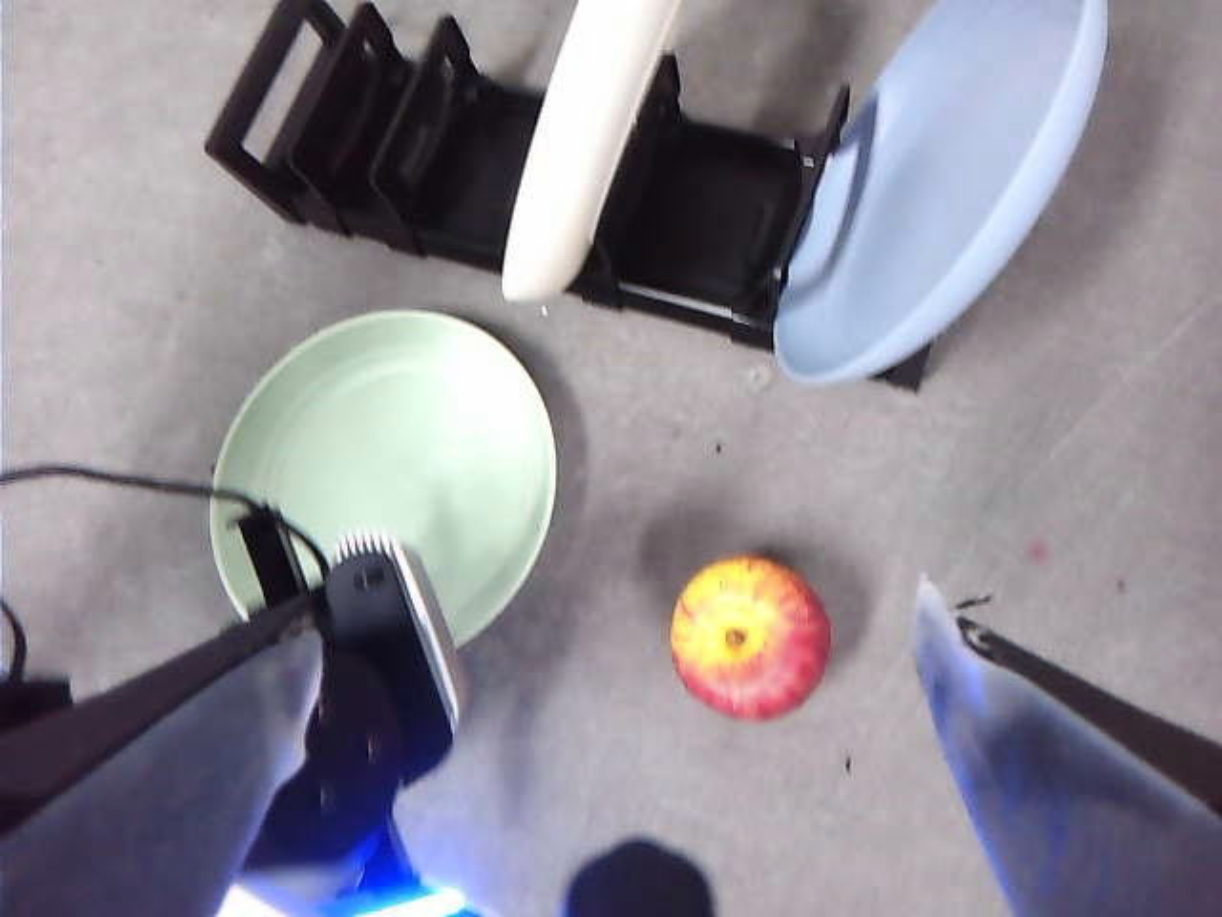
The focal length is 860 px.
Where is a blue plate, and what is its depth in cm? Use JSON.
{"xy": [957, 182], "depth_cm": 34.8}
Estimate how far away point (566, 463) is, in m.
0.468
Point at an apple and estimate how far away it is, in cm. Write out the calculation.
Location: (753, 637)
Endpoints: (677, 601), (822, 674)
Apparent size = √((822 - 677)² + (674 - 601)²) = 162 px
Actual size ≈ 6.8 cm
Depth = focal length · actual size / apparent size = 860 · 6.8 / 162 = 36.1 cm
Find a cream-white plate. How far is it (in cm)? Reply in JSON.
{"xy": [583, 132], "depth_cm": 31.6}
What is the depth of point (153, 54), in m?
0.611
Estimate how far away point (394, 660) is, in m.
0.265
